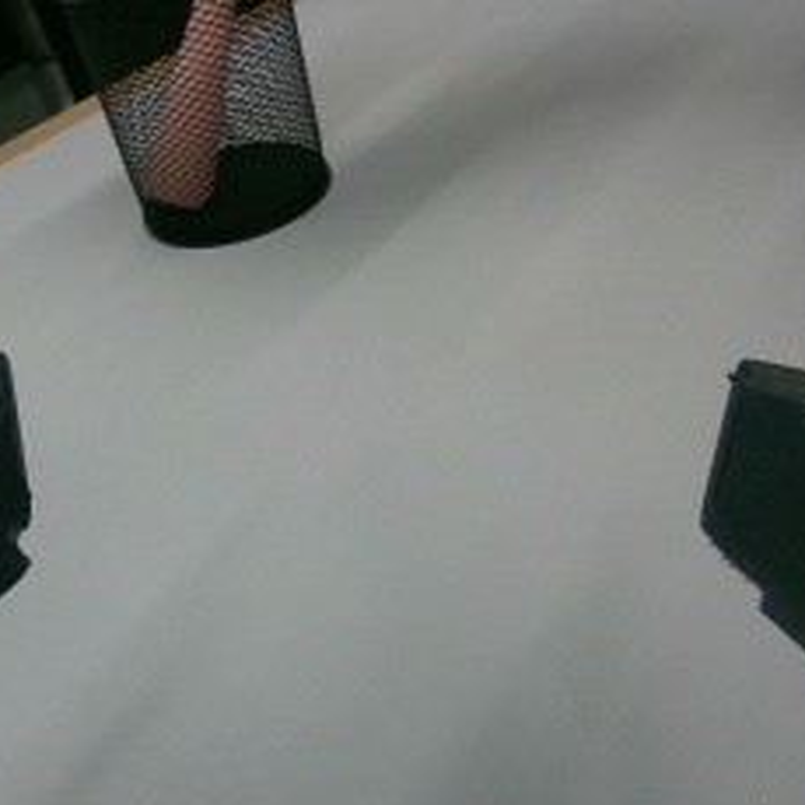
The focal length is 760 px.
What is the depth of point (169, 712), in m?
0.159
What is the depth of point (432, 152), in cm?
33.4
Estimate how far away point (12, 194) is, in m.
0.403
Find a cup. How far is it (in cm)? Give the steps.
Location: (225, 106)
Edges: (113, 129), (308, 87)
Span in pixels = √((308 - 113)² + (129 - 87)²) = 199 px
Actual span ≈ 7.8 cm
Depth = focal length × actual span / span in pixels = 760 × 7.8 / 199 = 29.8 cm
